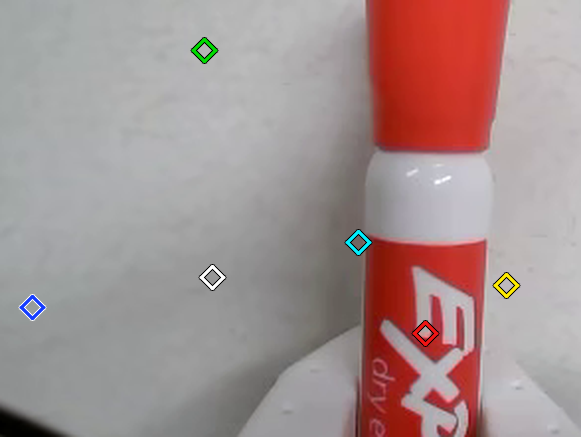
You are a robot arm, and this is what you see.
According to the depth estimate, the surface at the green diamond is 4.6 inches from the camera.
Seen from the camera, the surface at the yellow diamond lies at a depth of 4.6 inches.
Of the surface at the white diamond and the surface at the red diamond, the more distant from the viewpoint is the surface at the white diamond.
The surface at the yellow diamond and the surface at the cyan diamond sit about 1.1 inches from each other.
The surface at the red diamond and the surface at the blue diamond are 3.2 inches apart.
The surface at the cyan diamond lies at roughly 4.8 inches from the camera.
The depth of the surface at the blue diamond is 5.5 inches.
